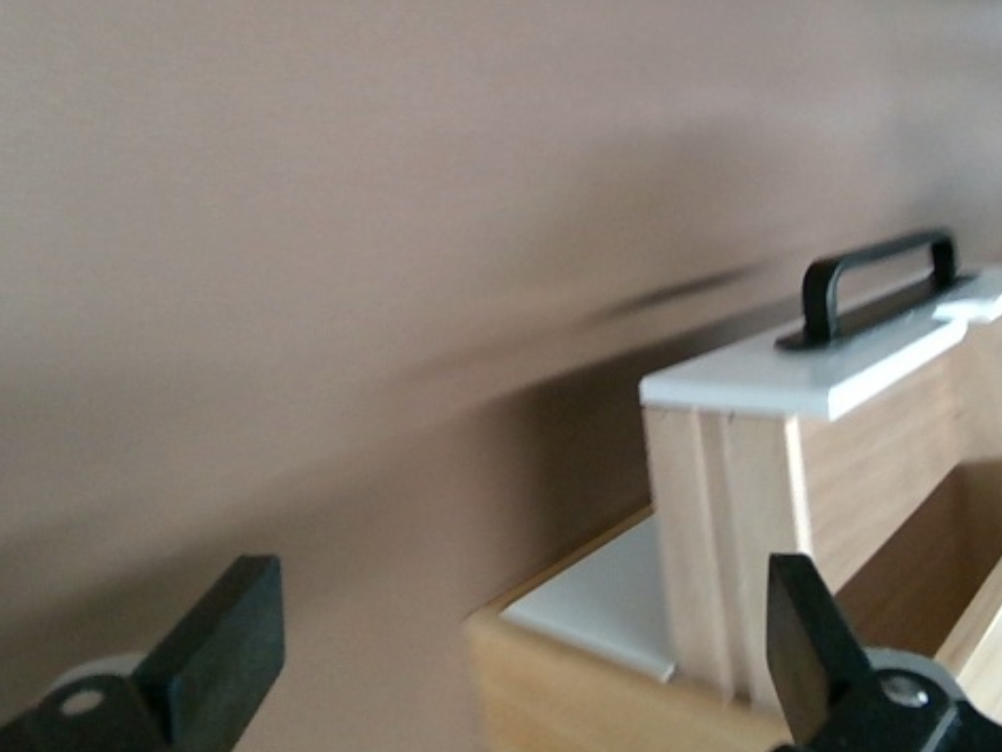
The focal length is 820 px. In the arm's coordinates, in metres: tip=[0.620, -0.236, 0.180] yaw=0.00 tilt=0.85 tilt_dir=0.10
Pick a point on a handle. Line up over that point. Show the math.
Handle: pixel (822, 274)
Going straight down, the gripper lands at: (154, 439)
Error right in the image: about 0.217 m
Error up in the image: about 0.053 m
Image right, in the arm's axes = (cos(yaw), sin(yaw)) = (cos(0.00), sin(0.00)) = (1.000, 0.000)
Image up, in the arm's axes = (-sin(yaw), cos(yaw)) = (0.000, 1.000)
Move = error right * image right + error up * image up = 0.217 * (1.000, 0.000) + 0.053 * (0.000, 1.000) = (0.217, 0.053) m
Goal = tip + move = (0.620, -0.236) + (0.217, 0.053) = (0.837, -0.183) m
Length of the move = sqrt(0.217^2 + 0.053^2) = 0.223 m
Lined up before moving (within 0.02 m)? 0.223 >= 0.02, so no
